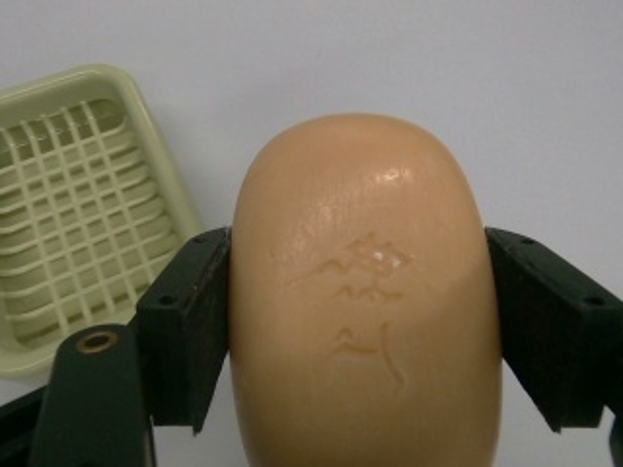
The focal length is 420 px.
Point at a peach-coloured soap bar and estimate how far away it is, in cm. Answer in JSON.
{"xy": [366, 329], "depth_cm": 7.3}
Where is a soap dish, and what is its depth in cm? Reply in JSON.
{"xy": [65, 213], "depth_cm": 17.4}
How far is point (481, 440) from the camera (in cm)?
7.7
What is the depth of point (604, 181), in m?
0.211
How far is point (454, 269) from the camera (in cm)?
7.8
